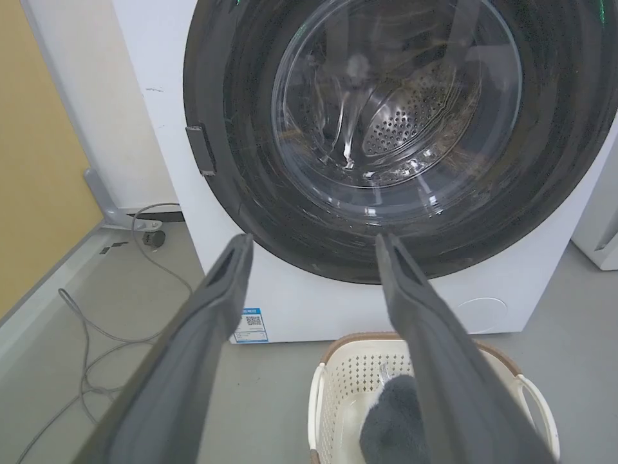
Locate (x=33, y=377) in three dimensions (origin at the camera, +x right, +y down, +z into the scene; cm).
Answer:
(-61.4, 32.3, 70.0)

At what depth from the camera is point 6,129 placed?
73.8 centimetres

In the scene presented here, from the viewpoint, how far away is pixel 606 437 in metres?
0.484

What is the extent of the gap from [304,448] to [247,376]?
18.1 cm

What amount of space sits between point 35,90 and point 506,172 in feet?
3.575

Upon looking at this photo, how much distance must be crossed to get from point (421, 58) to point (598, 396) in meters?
0.670

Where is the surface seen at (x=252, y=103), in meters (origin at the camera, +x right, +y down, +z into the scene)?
(-0.067, -0.152, 0.371)

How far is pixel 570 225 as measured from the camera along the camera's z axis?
465 mm

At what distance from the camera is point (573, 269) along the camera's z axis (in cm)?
78.5

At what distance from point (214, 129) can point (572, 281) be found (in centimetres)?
90.4

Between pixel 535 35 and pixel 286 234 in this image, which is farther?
pixel 286 234

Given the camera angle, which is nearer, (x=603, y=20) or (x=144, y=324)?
(x=603, y=20)

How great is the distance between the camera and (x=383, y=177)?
0.470 m

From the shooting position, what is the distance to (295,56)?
1.165ft

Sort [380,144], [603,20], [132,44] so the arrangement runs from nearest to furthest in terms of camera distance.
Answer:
[603,20] < [132,44] < [380,144]

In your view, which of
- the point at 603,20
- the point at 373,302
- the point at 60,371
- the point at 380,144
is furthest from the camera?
the point at 60,371

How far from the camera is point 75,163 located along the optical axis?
94.4 centimetres

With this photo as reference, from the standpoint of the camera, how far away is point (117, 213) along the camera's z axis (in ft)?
3.540

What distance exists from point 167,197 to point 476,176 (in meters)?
0.991

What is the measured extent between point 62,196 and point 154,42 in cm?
78.4

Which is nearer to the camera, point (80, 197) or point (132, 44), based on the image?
point (132, 44)

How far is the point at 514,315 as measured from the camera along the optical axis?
1.954 feet

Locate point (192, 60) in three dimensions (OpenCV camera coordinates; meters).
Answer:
(-0.121, -0.178, 0.322)
